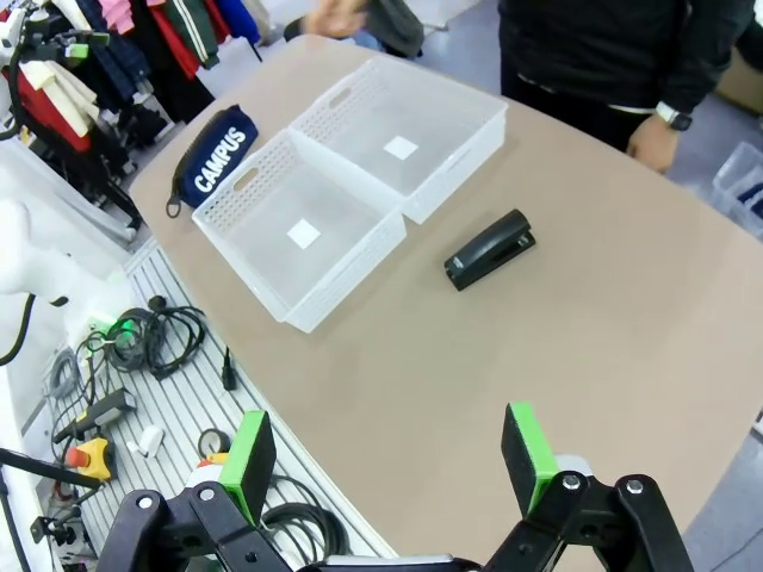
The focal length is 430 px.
1. How long is the black stapler please? Roughly is fine.
Around 12 centimetres, longest side.
2. For this image, determine the depth of the black stapler. Roughly is fine.
Roughly 49 centimetres from the viewpoint.
